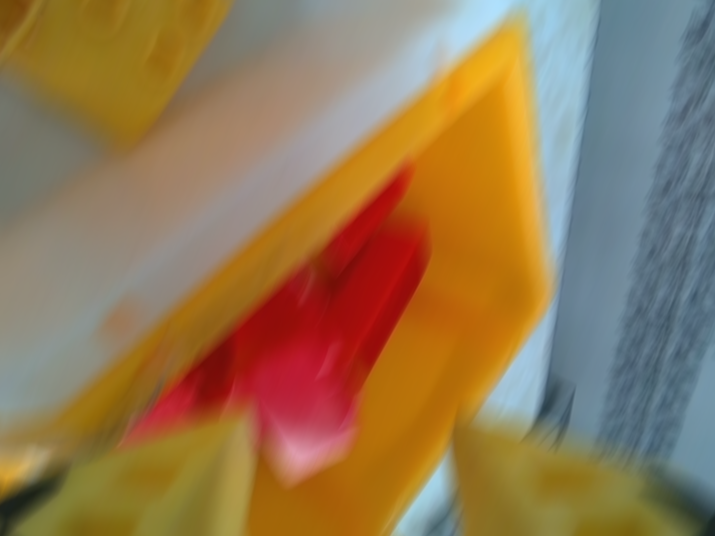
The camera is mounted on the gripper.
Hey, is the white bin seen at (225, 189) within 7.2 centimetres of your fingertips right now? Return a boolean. True
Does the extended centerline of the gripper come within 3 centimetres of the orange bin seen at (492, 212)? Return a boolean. False
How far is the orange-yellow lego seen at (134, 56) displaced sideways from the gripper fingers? Maybe 5.5 centimetres to the left.
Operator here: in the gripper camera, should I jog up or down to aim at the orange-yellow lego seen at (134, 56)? Looks like up.
